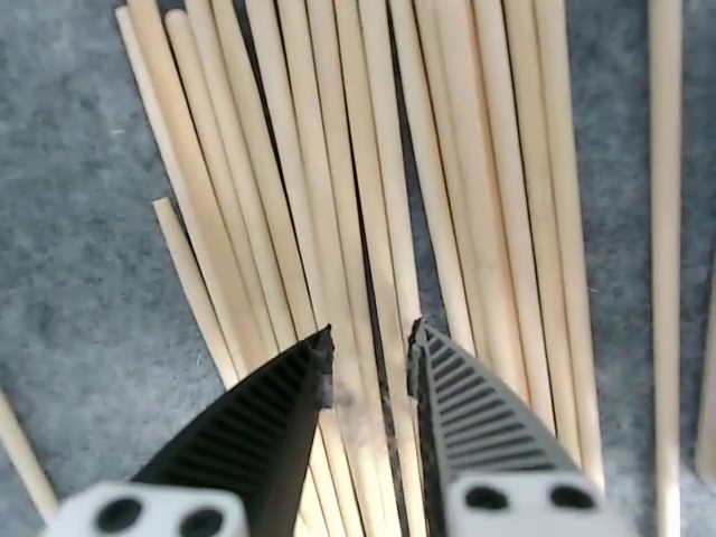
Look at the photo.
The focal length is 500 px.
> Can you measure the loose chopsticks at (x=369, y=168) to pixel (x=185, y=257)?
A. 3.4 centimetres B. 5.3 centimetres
B
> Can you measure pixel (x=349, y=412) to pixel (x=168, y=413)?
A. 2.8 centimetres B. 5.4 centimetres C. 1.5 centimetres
B
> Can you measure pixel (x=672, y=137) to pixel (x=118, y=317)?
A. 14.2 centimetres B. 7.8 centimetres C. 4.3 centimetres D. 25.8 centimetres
A
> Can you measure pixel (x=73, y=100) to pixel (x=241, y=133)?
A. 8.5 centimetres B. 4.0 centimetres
B
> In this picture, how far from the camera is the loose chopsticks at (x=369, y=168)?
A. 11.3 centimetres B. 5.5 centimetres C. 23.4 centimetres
A
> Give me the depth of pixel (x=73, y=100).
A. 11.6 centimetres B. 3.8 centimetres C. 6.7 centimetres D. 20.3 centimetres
A
